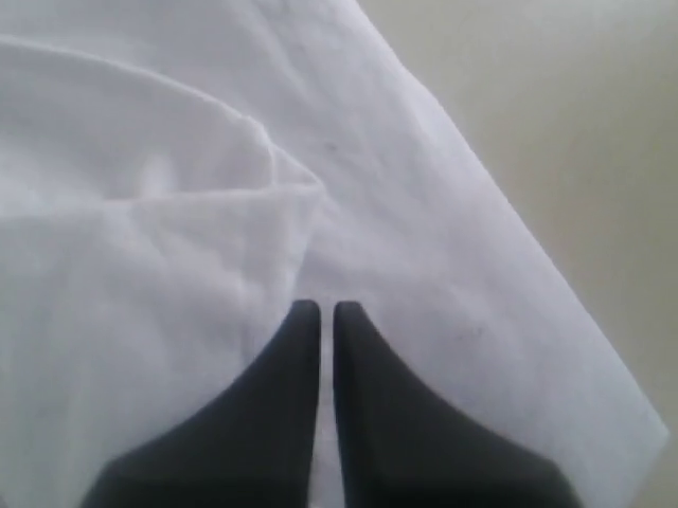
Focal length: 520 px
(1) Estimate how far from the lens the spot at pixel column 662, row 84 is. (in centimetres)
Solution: 28.0
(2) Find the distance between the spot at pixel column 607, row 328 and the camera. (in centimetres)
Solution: 24.3
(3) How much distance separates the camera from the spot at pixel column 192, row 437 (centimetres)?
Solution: 6.9
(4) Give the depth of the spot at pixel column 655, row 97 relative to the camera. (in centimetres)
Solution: 27.7
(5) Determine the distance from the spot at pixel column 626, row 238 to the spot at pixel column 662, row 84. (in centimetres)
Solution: 9.1
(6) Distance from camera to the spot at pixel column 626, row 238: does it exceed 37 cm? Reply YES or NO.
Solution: NO
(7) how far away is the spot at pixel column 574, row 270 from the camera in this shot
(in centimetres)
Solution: 24.3
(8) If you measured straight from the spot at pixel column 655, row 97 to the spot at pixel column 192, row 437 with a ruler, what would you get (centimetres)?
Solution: 29.5
